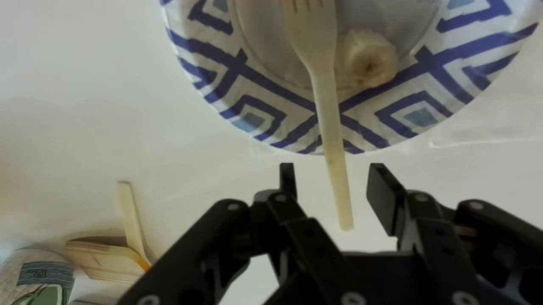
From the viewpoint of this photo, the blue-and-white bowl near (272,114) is 16.2 cm away.
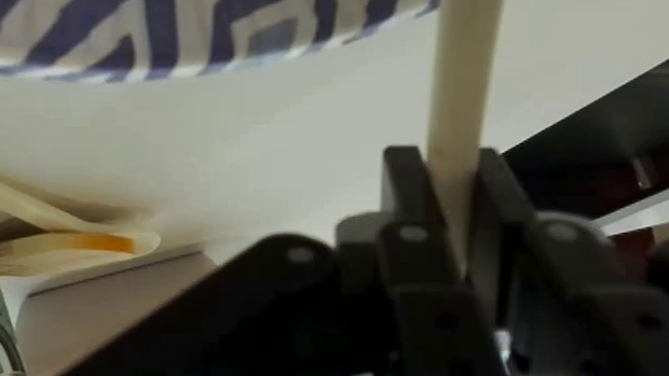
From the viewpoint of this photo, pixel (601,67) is 37.8 cm away.
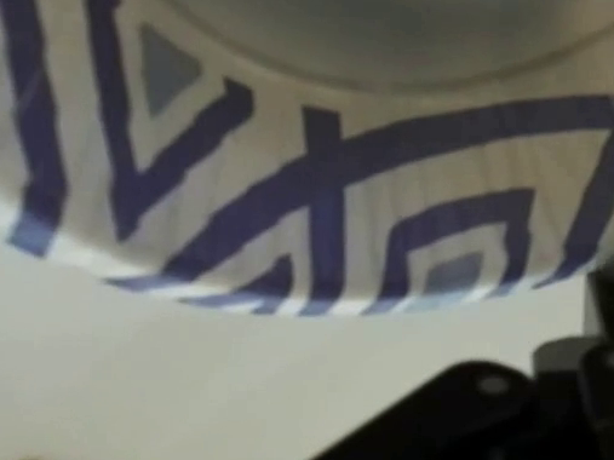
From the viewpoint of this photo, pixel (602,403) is 11.0 cm away.
